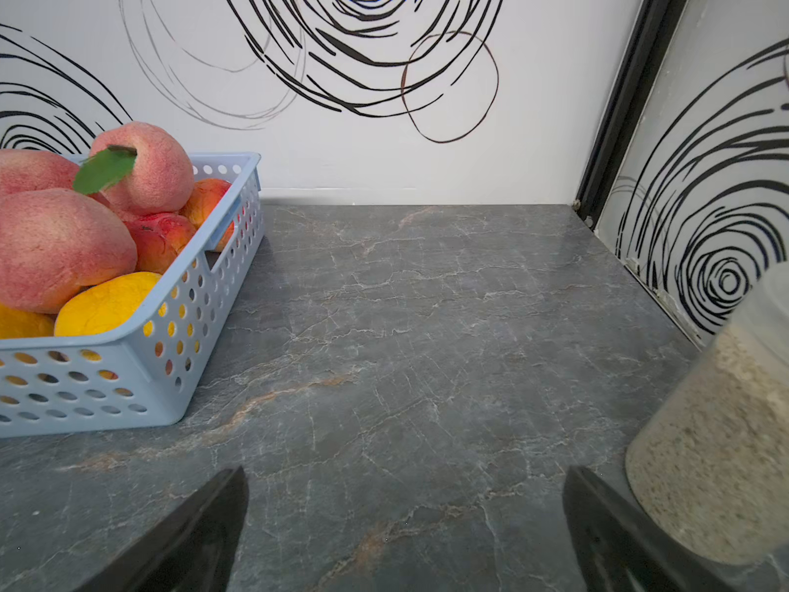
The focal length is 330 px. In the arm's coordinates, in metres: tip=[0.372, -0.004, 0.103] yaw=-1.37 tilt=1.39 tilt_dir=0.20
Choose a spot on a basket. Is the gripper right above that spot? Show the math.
Basket: at (69, 390)
Spot straight below the gripper: (409, 590)
Error right in the image ~ -0.181 m
Error up in the image ~ 0.065 m
Image right, in the arm's axes = (cos(yaw), sin(yaw)) = (cos(-1.37), sin(-1.37)) = (0.199, -0.980)
Image up, in the arm's axes = (-sin(yaw), cos(yaw)) = (0.980, 0.199)
Move = error right * image right + error up * image up = -0.181 * (0.199, -0.980) + 0.065 * (0.980, 0.199) = (0.028, 0.190) m
New position = tip + move = (0.372, -0.004) + (0.028, 0.190) = (0.400, 0.186) m
Length of the move = sqrt(0.028**2 + 0.190**2) = 0.192 m
Lined up (within 0.02 m)? 0.192 >= 0.02, so no
